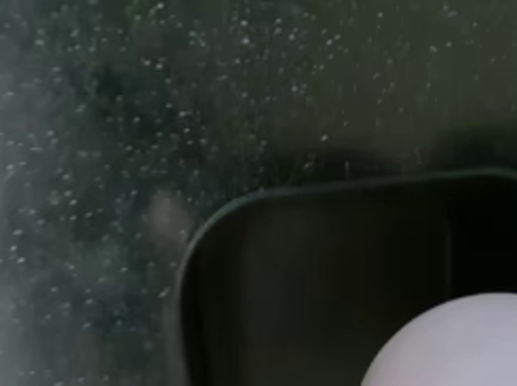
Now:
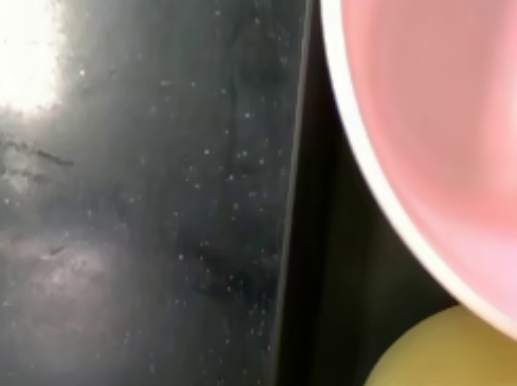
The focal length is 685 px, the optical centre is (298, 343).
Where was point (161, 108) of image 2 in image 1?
out of view
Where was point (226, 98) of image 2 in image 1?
[110, 380]
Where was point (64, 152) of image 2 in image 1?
out of view
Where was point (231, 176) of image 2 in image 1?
out of view
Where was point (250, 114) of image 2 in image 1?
out of view
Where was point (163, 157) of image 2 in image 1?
out of view
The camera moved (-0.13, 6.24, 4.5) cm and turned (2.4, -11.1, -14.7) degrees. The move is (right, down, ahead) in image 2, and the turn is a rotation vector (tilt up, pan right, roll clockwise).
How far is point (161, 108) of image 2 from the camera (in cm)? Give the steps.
In image 1: out of view, so can't triangulate
Depth ≈ 14.8 cm
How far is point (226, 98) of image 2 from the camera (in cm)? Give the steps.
In image 1: (110, 380)
Lens distortion: small
With the camera's turn undone = (110, 380) rotated by (-2.4, 11.1, 14.7) degrees = (239, 376)
Parallax in y = 376 - 98 = 278 px
Pixels from centre = 376 - 343 = 33 px
Depth = (focal length · move down - pixels from centre · move ahead) / parallax = (685 · 6.24 - 33 · 4.5) / 278 = (4274.4 - 148.5) / 278 = 4125.9 / 278 = 14.8 cm
